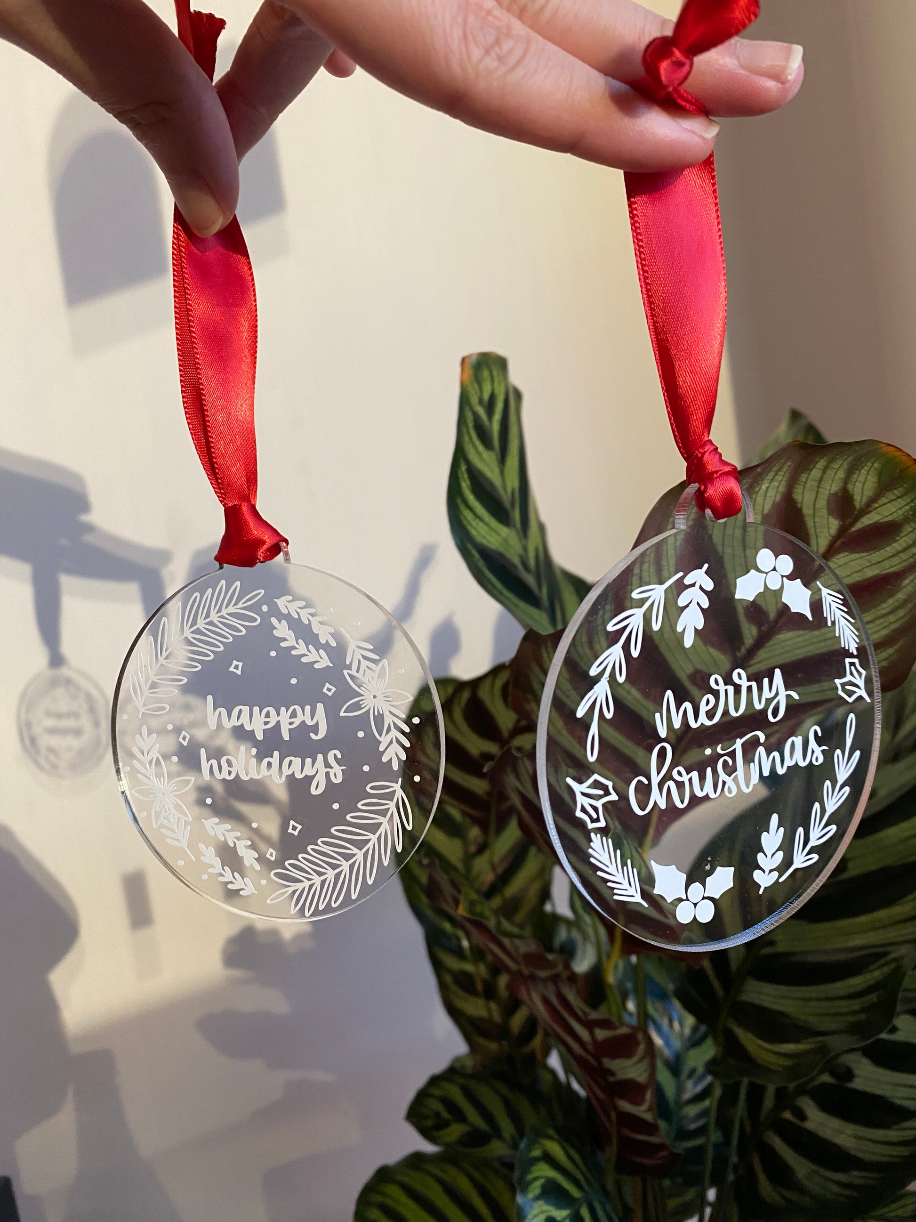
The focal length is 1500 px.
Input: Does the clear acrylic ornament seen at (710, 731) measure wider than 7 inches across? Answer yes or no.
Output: no
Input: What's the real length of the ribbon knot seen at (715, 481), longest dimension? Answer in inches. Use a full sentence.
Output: The physical length of the ribbon knot seen at (715, 481) comes to roughly 0.5 inches.
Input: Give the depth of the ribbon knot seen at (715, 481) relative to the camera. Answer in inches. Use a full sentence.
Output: The distance between the lens and the ribbon knot seen at (715, 481) is 10.6 inches.
